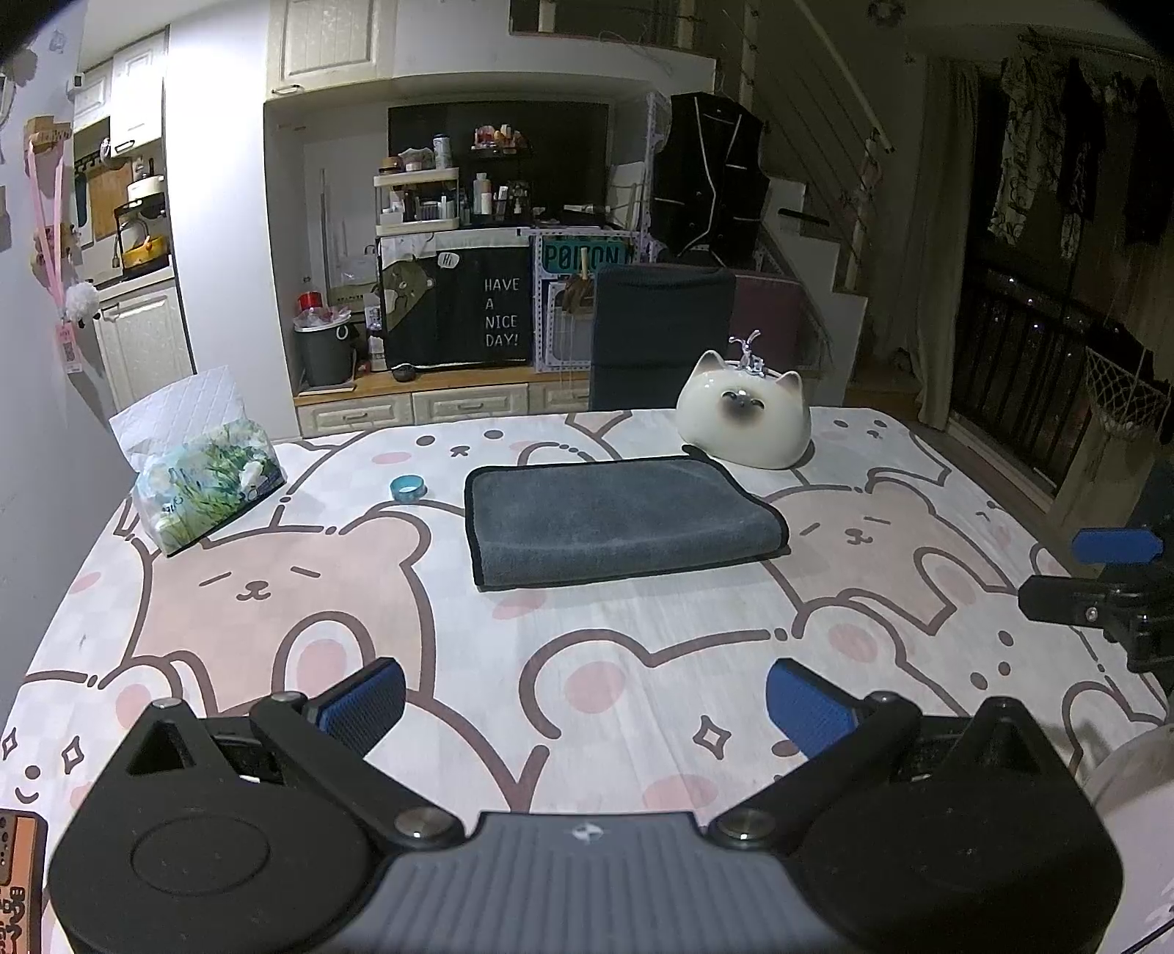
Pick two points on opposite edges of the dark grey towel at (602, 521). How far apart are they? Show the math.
Actual size: about 30.3 cm
Endpoints: (466, 529), (777, 512)
Size in pixels = sqrt((777 - 466)^2 + (529 - 512)^2) = 311 px
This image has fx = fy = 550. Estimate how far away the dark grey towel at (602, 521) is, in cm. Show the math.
Distance from the camera = focal length * actual size / size in pixels = 550 * 30.3 / 311 = 53.6 cm
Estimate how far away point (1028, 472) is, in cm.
216.7
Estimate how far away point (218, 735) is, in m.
0.082
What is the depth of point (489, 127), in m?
1.669
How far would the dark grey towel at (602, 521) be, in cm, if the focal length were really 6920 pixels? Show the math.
Distance from the camera = focal length * actual size / size in pixels = 6920 * 30.3 / 311 = 674.2 cm
